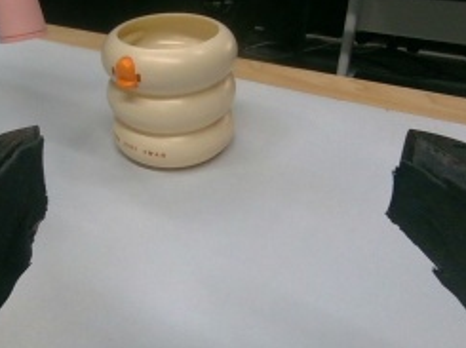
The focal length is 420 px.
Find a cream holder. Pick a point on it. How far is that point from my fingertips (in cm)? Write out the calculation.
Where the fingertips would meet: pixel (208, 151), depth ≈ 11.2 cm
Cream holder: pixel (170, 52), depth ≈ 28.0 cm
Ahead = object depth - fingertip depth = 28.0 - 11.2 = 16.8 cm
Right of the fingertips ≈ -1.3 cm
Down from the fingertips ≈ -5.7 cm
Total distance = √(ahead² + right² + down²) = √(16.8² + (-1.3)² + (-5.7)²) = 17.8 cm
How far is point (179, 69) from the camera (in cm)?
27.9
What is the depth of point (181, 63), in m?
0.28
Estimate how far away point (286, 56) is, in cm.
194.2
